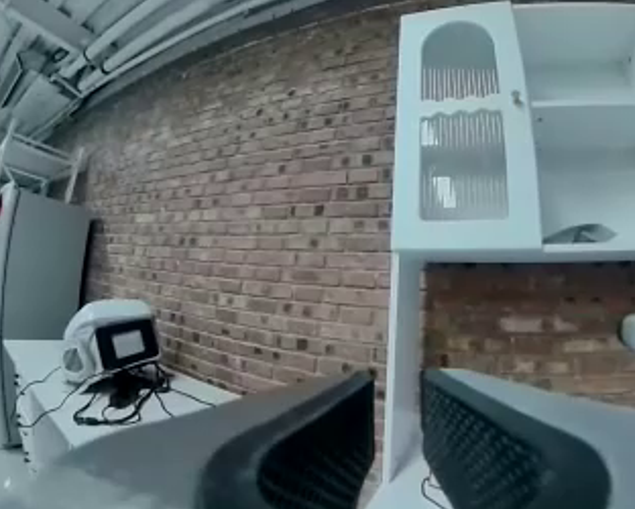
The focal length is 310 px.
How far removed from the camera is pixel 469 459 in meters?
0.08

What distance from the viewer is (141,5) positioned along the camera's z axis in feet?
4.21

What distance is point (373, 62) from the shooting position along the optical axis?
1.02 meters

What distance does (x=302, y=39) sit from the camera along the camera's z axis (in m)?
1.22

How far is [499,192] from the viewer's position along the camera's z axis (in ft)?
1.67

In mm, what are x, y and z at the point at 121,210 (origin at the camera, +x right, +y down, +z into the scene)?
(-1178, -229, 1741)

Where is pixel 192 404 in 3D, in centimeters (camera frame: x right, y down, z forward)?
(-42.3, 49.5, 98.8)

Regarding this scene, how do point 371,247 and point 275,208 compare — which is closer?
point 371,247

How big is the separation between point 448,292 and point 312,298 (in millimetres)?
444

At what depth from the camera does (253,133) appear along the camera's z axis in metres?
1.27

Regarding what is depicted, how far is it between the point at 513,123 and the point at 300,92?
0.92 m

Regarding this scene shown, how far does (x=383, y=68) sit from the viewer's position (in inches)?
39.23

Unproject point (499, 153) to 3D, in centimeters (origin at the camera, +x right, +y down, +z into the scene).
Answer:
(35.6, -19.6, 51.3)

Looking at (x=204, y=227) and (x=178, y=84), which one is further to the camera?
(x=178, y=84)

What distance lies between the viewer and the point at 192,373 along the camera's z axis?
128.5cm

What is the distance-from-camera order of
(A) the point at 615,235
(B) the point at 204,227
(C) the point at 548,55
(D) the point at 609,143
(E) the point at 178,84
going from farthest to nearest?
(E) the point at 178,84 → (B) the point at 204,227 → (C) the point at 548,55 → (D) the point at 609,143 → (A) the point at 615,235

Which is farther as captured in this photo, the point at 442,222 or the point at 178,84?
the point at 178,84

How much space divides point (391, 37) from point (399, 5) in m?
0.20

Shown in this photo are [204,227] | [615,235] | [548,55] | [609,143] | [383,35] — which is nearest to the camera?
[615,235]

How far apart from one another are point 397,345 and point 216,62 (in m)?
1.70

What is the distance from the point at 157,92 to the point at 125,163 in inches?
19.34

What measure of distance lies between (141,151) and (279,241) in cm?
123.1

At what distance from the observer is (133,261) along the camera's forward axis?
5.245ft
